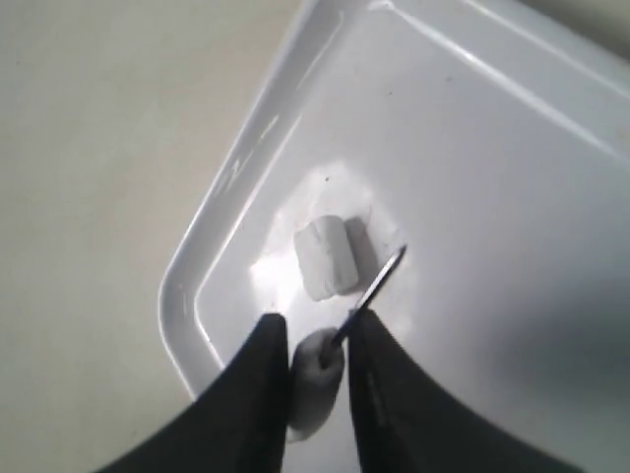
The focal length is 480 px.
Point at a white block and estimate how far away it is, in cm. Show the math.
Location: (322, 245)
Edge pixels: (314, 219), (335, 293)
Size in pixels = √((335 - 314)² + (293 - 219)²) = 77 px
Actual size ≈ 2.7 cm
Depth = focal length · actual size / size in pixels = 480 · 2.7 / 77 = 16.8 cm
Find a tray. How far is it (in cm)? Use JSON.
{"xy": [458, 127], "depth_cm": 15.4}
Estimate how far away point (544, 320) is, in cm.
13.8
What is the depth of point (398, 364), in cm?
8.9
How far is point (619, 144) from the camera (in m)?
0.13
